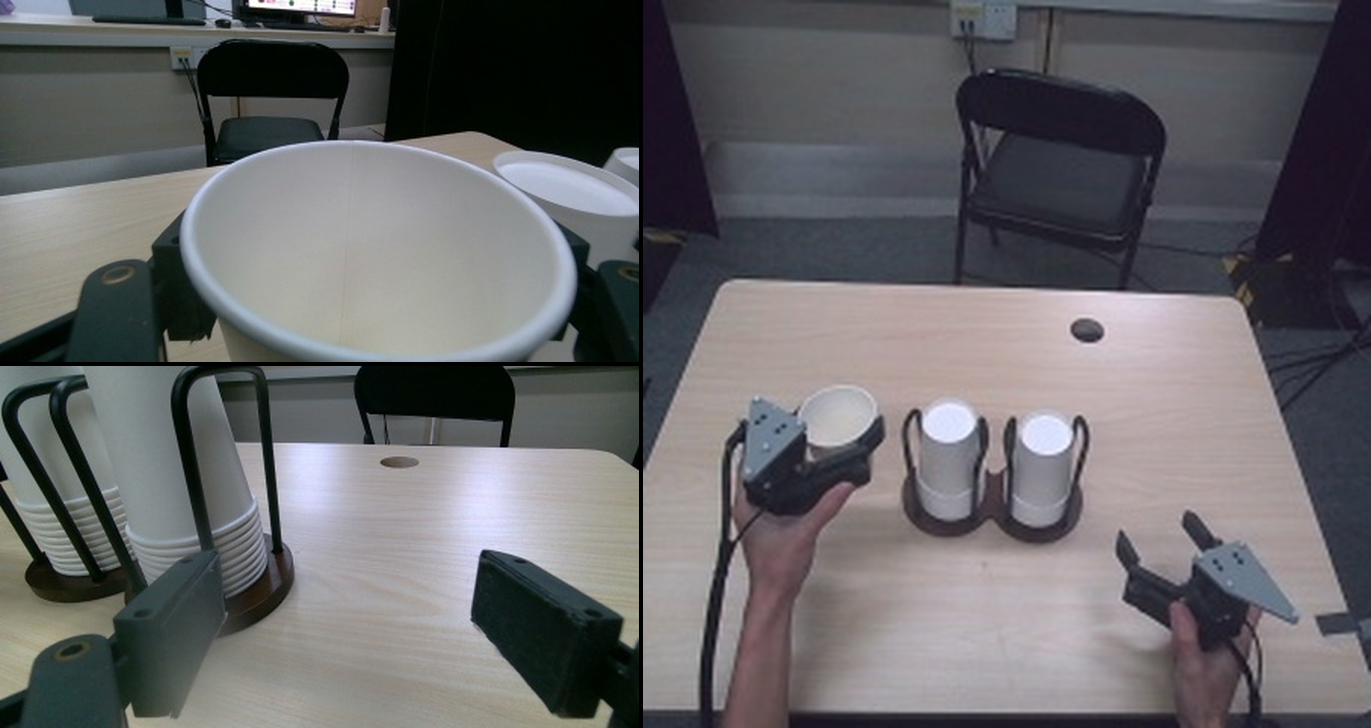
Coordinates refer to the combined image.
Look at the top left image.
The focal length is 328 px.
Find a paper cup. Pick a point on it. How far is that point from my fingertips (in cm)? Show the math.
Where the fingertips would meet: pixel (347, 202), depth ~ 11.4 cm
Paper cup: pixel (377, 255), depth ~ 10.9 cm
Forward = object depth - fingertip depth = 10.9 - 11.4 = -0.5 cm
Right of the fingertips ~ 1.0 cm
Down from the fingertips ~ 1.7 cm
Total distance = sqrt(forward**2 + right**2 + down**2) = sqrt((-0.5)**2 + 1.0**2 + 1.7**2) = 2.0 cm
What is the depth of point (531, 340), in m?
0.047
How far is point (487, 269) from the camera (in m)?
0.082
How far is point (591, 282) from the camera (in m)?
0.067
